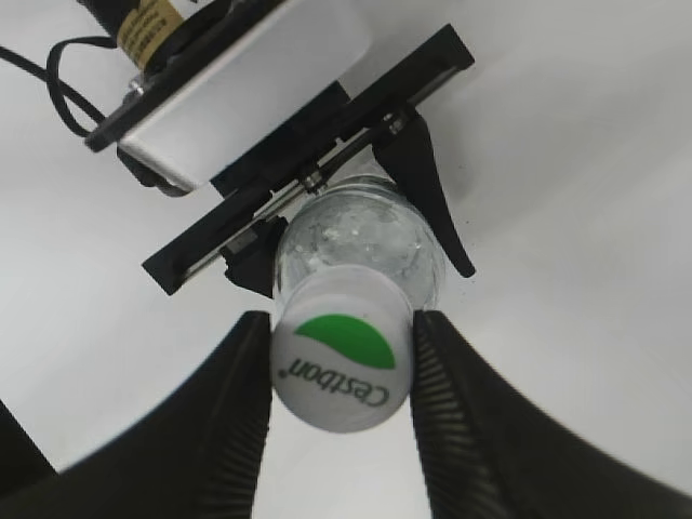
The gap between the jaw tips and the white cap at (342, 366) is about 2 centimetres.
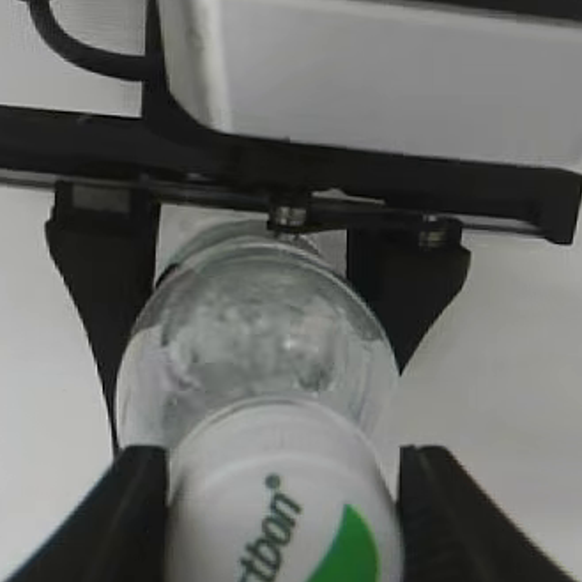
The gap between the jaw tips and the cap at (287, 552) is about 2 centimetres.
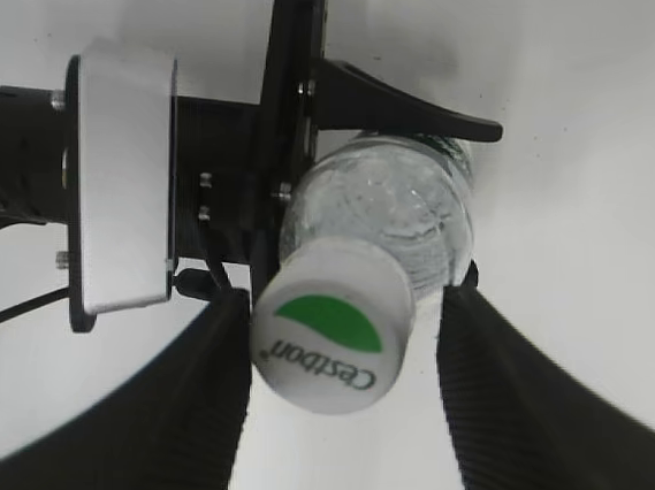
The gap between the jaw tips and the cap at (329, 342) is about 2 centimetres.
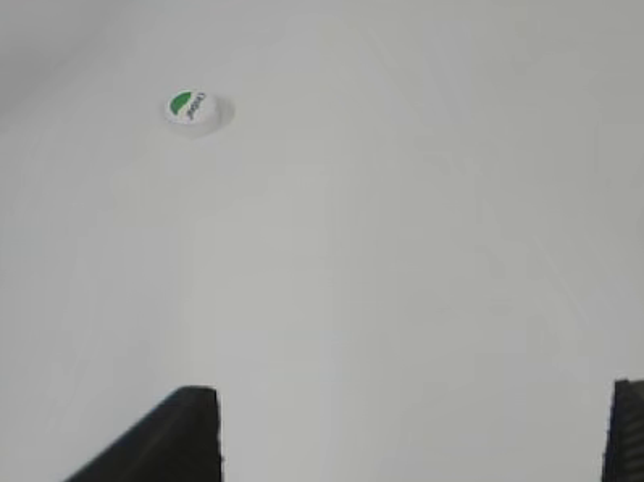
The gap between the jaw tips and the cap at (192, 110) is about 36 centimetres.
